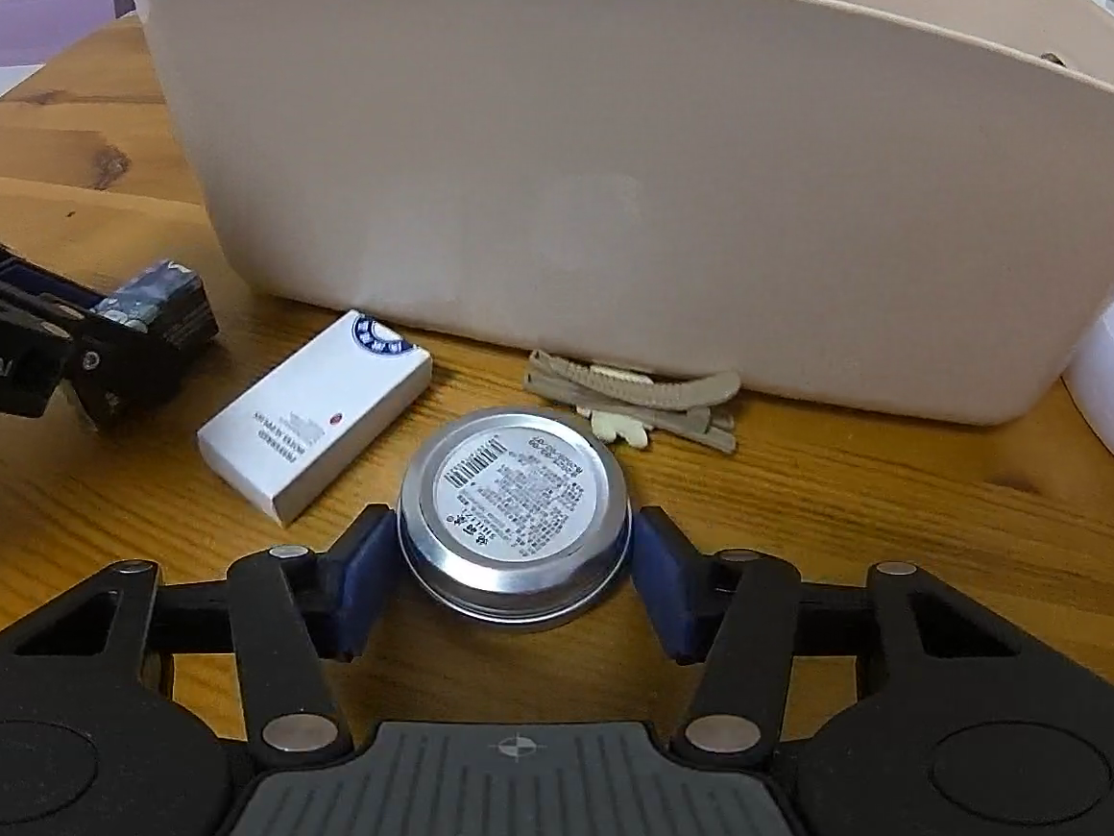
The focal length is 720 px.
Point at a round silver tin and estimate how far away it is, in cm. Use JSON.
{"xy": [514, 491], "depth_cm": 13.7}
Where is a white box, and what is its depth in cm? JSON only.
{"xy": [317, 414], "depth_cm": 17.6}
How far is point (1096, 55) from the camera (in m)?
0.164
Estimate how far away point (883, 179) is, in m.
0.126
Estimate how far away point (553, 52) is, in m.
0.125
